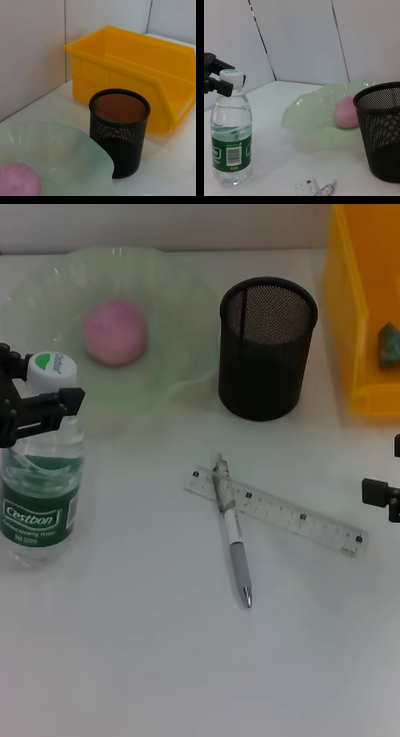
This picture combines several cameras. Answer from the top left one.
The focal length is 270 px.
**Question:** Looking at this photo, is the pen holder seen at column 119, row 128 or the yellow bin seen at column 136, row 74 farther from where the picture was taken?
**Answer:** the yellow bin

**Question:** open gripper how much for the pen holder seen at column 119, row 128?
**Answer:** 3.0 inches

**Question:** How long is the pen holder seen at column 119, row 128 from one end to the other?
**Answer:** 5.0 inches

